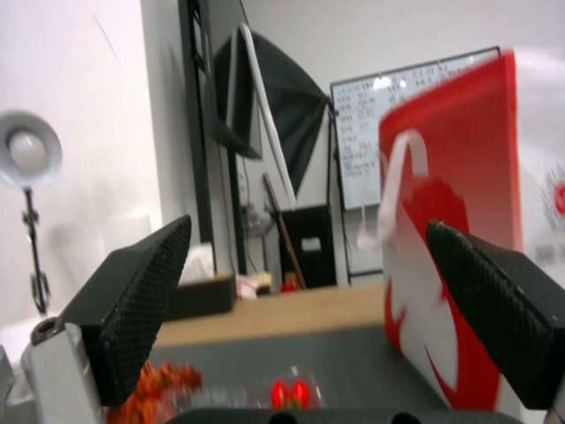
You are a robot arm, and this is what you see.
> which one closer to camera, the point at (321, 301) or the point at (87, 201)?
point at (321, 301)
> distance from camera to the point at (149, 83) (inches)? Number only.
34.5
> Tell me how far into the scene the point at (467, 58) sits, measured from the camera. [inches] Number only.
97.0
